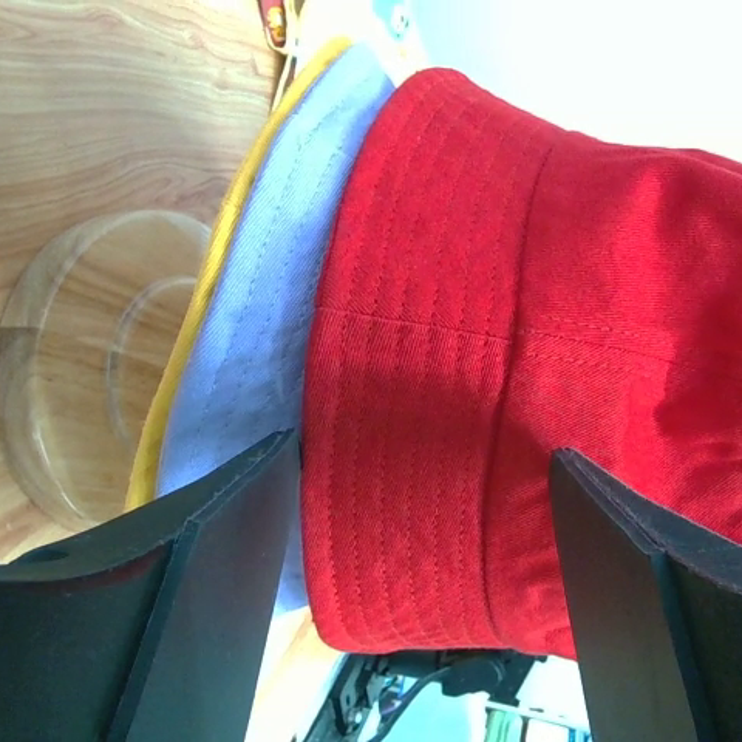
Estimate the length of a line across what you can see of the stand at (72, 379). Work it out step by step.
Actual span ~ 12.0 cm
Edge pixels: (33, 503), (124, 215)
Apparent span = sqrt((124 - 33)**2 + (503 - 215)**2) = 302 px
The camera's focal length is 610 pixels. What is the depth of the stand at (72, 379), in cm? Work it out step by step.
Distance = focal length * actual span / apparent span = 610 * 12.0 / 302 = 24.2 cm
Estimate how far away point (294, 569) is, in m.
0.175
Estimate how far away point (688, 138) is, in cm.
62.5
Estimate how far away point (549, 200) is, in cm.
16.2
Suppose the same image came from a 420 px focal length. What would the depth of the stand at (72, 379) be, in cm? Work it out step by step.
Distance = focal length * actual span / apparent span = 420 * 12.0 / 302 = 16.7 cm
